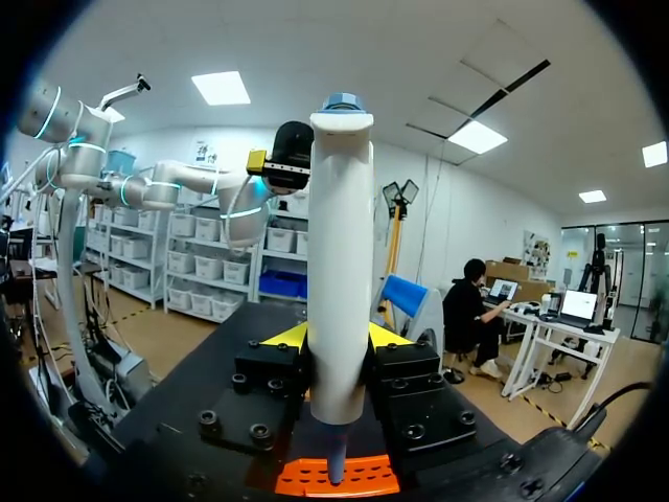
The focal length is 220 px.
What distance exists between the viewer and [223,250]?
2506 millimetres

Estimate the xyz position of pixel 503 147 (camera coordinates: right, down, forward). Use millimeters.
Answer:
(2164, -1263, 2102)

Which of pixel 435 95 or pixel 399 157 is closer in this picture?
pixel 435 95

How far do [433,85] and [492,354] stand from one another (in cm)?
252.8

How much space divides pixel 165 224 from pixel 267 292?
5.443 feet

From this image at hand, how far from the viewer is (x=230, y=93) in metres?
1.82

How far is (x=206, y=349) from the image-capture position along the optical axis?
477 mm

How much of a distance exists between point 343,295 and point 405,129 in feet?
9.37

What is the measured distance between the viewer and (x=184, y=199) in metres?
2.06

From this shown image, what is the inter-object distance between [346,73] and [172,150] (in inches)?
110.04

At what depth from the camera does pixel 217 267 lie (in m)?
2.16

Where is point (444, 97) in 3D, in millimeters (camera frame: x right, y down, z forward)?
(1022, -1410, 1607)

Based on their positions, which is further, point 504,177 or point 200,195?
point 504,177

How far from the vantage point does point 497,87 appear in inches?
45.97

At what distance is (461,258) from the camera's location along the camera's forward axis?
2.98 m

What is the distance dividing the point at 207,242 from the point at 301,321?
189.4cm

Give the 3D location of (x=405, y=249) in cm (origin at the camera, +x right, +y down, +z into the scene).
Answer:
(88.1, 7.2, 285.7)

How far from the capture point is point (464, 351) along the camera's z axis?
60.31 inches

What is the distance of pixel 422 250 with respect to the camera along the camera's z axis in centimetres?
288.6

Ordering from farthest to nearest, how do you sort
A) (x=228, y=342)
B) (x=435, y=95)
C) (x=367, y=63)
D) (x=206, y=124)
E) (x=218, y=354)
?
1. (x=206, y=124)
2. (x=435, y=95)
3. (x=367, y=63)
4. (x=228, y=342)
5. (x=218, y=354)

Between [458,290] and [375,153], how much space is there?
2077 millimetres

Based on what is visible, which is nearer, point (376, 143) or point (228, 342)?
point (228, 342)

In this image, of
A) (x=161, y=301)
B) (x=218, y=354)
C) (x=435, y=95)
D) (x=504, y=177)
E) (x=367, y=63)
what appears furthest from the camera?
(x=504, y=177)
